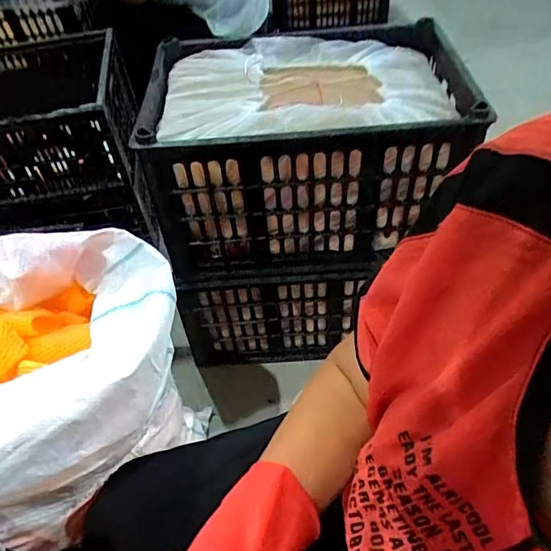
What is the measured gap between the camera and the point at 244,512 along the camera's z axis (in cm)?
30.2

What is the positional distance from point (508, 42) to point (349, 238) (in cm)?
126.7

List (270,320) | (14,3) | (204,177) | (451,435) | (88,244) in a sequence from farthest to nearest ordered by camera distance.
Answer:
(14,3), (270,320), (204,177), (88,244), (451,435)

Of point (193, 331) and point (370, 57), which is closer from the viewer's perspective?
point (370, 57)

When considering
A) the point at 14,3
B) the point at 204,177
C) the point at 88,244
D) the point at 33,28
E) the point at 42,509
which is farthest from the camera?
the point at 33,28

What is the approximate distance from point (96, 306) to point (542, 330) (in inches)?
21.38

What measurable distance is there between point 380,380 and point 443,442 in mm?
66

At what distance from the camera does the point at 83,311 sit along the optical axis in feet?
2.38

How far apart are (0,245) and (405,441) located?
0.61m

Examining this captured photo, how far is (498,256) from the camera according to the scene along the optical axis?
0.24 m

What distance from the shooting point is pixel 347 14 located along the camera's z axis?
2.06 m

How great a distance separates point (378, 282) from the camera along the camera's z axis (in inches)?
12.32

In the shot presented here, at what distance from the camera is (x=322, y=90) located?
78.1 centimetres

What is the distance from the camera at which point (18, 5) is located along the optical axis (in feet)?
3.95

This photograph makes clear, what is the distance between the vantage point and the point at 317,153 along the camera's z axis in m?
0.69

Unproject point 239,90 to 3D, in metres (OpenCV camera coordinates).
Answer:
(-0.060, -0.305, 0.794)

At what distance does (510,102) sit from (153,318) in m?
1.65

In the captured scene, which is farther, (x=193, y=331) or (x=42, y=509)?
(x=193, y=331)

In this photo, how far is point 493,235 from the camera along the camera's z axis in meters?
0.24

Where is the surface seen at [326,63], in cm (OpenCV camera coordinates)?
(8.8, -36.6, 82.8)

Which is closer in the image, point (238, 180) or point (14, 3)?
point (238, 180)

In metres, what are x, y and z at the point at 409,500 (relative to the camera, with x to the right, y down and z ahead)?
(0.082, 0.138, 0.294)

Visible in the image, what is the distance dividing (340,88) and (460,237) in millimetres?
615
